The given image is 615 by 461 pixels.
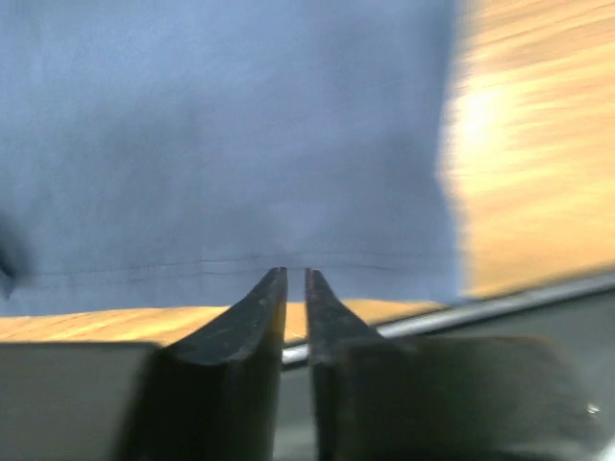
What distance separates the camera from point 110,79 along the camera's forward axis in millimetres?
147

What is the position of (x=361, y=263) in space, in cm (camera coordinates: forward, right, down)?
(19.1, 2.6, 1.4)

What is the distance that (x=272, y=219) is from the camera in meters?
0.175

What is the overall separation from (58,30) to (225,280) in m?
0.122

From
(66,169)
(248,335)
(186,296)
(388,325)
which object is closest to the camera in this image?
(248,335)

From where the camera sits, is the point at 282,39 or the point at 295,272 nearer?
the point at 282,39

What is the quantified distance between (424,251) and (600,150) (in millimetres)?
94

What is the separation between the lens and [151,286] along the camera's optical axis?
18.5 centimetres

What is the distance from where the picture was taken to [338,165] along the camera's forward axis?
169mm

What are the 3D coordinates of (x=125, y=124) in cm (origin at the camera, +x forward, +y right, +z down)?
(15.4, -7.6, -4.6)

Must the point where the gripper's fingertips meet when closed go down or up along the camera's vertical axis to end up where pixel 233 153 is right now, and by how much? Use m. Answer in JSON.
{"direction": "up", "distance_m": 0.052}

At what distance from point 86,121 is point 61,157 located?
0.065 ft

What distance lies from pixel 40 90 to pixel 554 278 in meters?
0.262

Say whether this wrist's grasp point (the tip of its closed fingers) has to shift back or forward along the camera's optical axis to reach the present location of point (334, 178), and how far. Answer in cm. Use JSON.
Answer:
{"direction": "forward", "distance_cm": 2.1}

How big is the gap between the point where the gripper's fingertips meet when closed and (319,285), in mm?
30

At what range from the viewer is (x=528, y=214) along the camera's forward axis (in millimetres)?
188

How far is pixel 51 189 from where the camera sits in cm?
16.2

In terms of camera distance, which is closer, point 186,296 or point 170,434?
point 170,434

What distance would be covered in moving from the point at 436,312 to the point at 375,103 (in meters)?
0.120

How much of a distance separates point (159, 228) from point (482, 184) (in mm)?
154

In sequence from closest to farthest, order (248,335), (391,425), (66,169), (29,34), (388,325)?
(391,425), (248,335), (29,34), (66,169), (388,325)

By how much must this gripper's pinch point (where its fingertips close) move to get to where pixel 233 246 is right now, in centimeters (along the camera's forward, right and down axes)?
(3.0, -3.1, -1.1)

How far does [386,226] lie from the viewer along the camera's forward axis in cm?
18.4

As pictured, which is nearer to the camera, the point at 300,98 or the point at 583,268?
the point at 300,98

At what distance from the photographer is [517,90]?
162mm

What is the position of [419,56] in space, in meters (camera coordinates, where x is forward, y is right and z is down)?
(0.153, 0.045, -0.074)

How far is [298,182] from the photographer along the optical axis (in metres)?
0.169
